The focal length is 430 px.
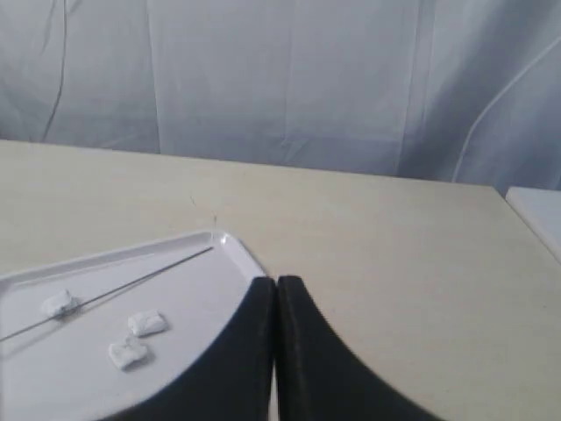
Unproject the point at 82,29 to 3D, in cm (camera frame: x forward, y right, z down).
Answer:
(77.6, -34.8, -28.9)

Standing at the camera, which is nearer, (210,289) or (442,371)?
(442,371)

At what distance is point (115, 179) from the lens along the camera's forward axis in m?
0.651

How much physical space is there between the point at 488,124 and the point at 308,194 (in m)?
0.384

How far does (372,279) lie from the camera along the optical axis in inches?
19.58

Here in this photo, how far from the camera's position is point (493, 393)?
0.376 m

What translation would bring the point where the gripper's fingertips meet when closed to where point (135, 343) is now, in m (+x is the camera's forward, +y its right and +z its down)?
(0.258, -0.124, 0.100)

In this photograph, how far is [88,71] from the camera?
0.815 m

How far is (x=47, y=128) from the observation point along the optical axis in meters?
0.886

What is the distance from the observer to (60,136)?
0.892 m

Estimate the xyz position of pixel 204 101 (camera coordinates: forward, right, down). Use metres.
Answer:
(0.821, -0.140, -0.172)

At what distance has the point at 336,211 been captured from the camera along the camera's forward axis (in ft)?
2.053

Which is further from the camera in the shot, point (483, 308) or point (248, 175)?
point (248, 175)

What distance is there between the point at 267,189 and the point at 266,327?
578 millimetres

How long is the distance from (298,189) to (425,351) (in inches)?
12.76

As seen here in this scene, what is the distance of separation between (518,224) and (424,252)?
0.187 metres

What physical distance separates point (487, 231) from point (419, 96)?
0.283 m

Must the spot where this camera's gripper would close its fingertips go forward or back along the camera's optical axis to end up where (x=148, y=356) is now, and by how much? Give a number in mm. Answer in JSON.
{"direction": "forward", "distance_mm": 253}

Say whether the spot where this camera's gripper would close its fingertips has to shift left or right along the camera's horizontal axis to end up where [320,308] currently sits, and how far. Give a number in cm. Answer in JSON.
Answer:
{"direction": "right", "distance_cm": 4.4}

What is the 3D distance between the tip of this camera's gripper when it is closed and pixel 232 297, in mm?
338

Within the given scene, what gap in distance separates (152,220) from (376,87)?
0.459 meters

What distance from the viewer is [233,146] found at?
2.828ft

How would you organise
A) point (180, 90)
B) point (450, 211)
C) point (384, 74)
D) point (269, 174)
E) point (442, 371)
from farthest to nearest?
point (180, 90), point (384, 74), point (269, 174), point (450, 211), point (442, 371)

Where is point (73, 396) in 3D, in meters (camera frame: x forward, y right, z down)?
(0.334, -0.158, 0.157)

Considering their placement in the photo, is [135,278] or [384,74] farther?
[384,74]

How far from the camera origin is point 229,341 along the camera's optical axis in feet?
0.270

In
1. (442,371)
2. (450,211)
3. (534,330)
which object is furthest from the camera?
(450,211)
